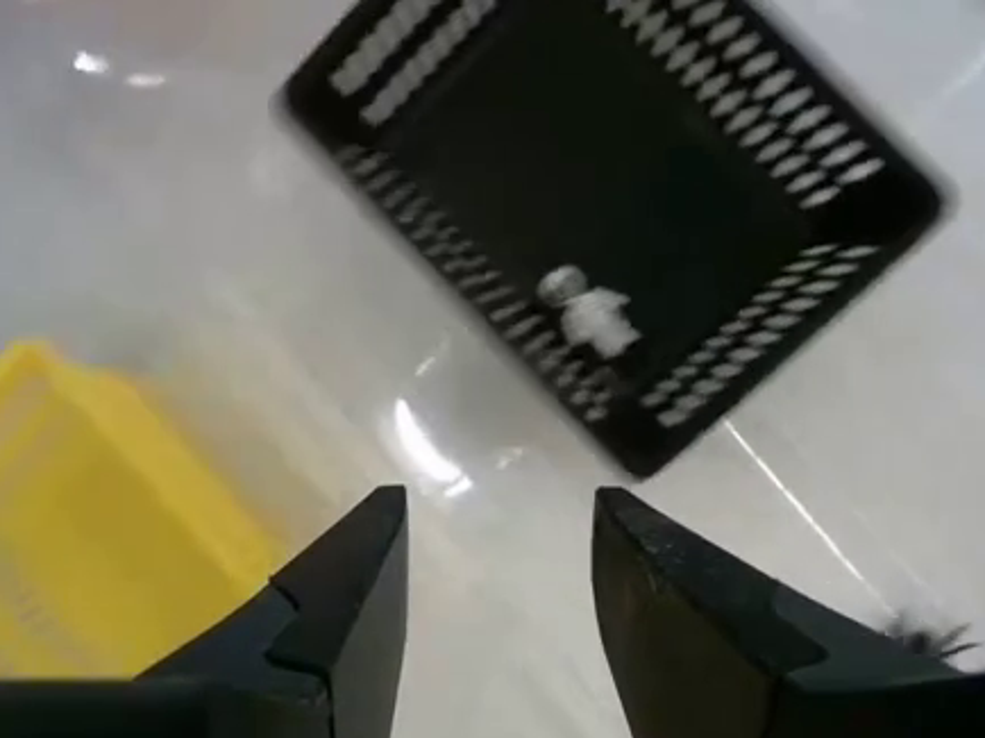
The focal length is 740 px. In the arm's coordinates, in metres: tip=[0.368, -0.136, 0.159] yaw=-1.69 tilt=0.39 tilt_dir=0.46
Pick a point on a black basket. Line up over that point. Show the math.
Black basket: pixel (722, 139)
Where the gripper would land: (572, 442)
Gap right in the picture ≈ 0.048 m
Gap up in the picture ≈ 0.101 m
Picture right, in the arm's axes = (cos(yaw), sin(yaw)) = (cos(-1.69), sin(-1.69)) = (-0.119, -0.993)
Picture up, in the arm's axes = (-sin(yaw), cos(yaw)) = (0.993, -0.119)
Move = gap right * picture right + gap up * picture up = 0.048 * (-0.119, -0.993) + 0.101 * (0.993, -0.119) = (0.095, -0.060) m
New position = tip + move = (0.368, -0.136) + (0.095, -0.060) = (0.463, -0.196) m
Length of the move = sqrt(0.095^2 + (-0.060)^2) = 0.112 m
Lined up already (within 0.02 m)? 0.112 >= 0.02, so no
